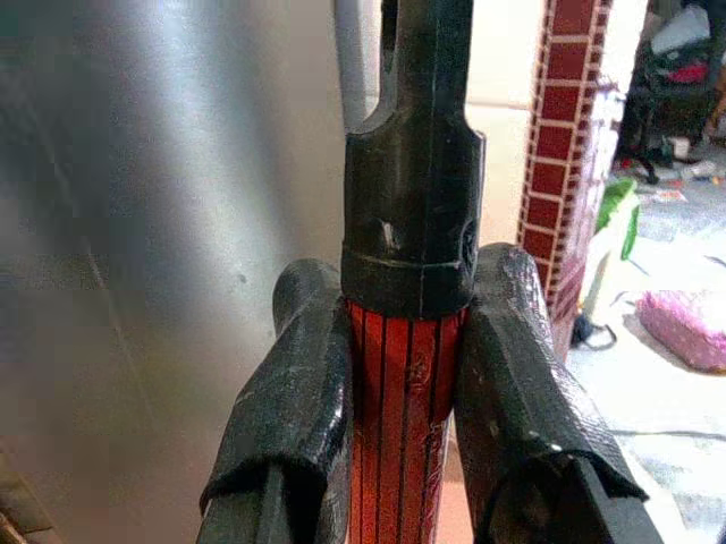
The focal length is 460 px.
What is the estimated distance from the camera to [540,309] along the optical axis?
0.079m

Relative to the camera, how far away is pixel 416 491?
9.4cm

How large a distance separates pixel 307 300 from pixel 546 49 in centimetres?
61.1

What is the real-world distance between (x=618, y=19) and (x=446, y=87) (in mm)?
631

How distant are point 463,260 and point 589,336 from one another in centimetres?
134.7

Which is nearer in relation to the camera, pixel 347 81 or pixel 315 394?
pixel 315 394

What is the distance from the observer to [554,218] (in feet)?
2.128

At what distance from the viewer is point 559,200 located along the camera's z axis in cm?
63.4

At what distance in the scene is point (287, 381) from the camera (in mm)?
63

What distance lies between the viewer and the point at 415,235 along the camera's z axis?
0.222 ft

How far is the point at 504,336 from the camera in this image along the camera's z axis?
0.225ft

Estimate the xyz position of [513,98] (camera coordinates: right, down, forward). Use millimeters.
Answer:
(200, -234, 619)

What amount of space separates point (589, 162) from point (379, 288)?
2.129 ft

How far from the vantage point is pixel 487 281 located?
8.5 cm

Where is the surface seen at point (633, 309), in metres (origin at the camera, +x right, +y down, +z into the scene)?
(0.810, 0.116, 1.381)

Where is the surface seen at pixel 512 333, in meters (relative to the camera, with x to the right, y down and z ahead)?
(0.022, 0.009, 0.069)

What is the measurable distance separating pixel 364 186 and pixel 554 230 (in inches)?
25.50

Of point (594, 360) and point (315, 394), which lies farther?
point (594, 360)

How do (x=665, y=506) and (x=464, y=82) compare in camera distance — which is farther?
(x=665, y=506)

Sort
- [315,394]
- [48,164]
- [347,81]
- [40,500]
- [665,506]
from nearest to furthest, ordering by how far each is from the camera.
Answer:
[315,394] → [48,164] → [40,500] → [347,81] → [665,506]

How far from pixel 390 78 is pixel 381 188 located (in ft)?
0.050

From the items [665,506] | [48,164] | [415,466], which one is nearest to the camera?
[415,466]

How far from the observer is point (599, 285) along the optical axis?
124.7 centimetres
